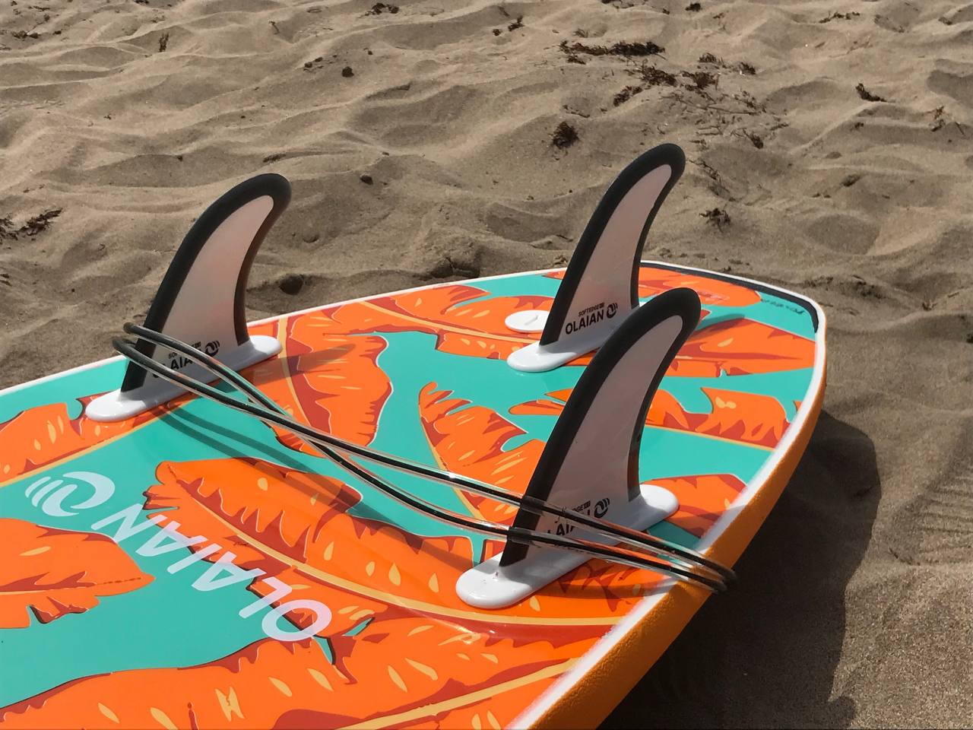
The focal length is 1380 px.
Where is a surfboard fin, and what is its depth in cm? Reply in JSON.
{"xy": [594, 455], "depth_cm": 62.9}
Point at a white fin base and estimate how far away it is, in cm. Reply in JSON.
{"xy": [556, 560], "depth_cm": 62.8}
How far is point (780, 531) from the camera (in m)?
0.790
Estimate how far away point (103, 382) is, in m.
0.787
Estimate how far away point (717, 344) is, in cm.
82.9
